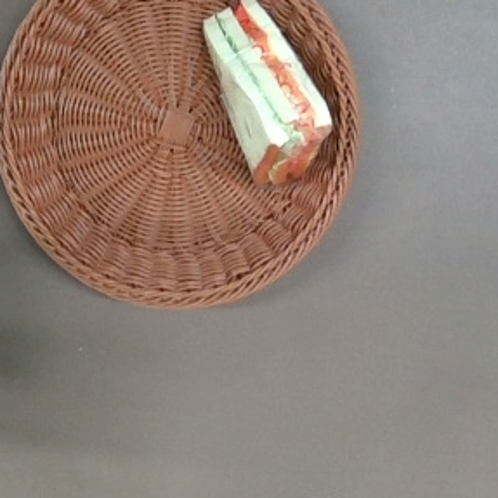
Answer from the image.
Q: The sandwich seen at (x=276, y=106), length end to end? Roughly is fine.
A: 142 mm.
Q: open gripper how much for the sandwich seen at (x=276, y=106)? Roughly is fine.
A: 68 mm.
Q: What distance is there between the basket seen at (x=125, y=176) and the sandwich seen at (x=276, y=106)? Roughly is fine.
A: 162 mm.
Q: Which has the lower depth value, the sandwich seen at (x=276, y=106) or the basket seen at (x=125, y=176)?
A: The sandwich.
